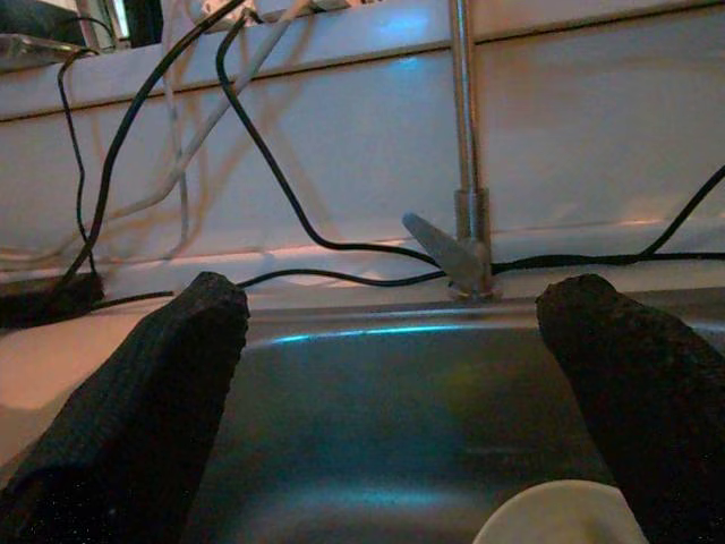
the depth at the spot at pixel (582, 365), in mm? Around 86 millimeters.
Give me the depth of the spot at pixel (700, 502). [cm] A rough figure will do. Around 6 centimeters.
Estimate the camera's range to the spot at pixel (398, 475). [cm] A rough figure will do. Around 38 centimeters.
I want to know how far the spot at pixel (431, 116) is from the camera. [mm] Around 373 millimeters.
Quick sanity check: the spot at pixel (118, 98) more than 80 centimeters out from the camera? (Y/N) N.
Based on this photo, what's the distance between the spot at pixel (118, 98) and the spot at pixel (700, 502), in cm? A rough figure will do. Around 48 centimeters.
